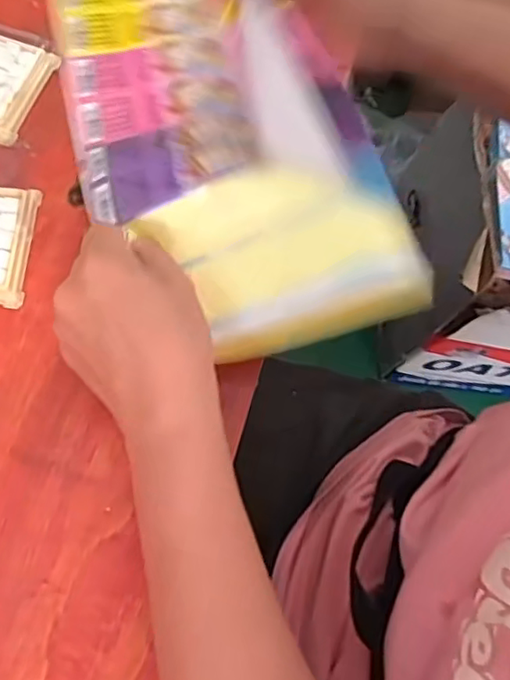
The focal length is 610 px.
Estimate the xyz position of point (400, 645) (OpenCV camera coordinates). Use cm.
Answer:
(6.2, 13.8, 31.1)

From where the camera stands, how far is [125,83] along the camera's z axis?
40.4 centimetres

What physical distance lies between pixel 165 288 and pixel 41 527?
14.4cm

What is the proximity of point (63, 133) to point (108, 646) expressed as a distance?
0.305 m

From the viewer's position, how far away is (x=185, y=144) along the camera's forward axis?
36.8cm

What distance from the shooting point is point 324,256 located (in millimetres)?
332

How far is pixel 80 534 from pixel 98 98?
11.06 inches

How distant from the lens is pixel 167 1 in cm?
43.4

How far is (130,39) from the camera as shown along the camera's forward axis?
16.51 inches

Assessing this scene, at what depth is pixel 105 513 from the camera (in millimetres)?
323

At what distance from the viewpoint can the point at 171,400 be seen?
275 mm

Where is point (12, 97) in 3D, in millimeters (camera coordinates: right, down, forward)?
(-164, -163, 375)

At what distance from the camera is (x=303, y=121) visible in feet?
1.048

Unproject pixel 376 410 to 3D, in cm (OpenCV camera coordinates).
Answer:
(7.8, 4.6, 45.3)

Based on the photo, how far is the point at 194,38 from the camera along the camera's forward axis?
1.380 feet
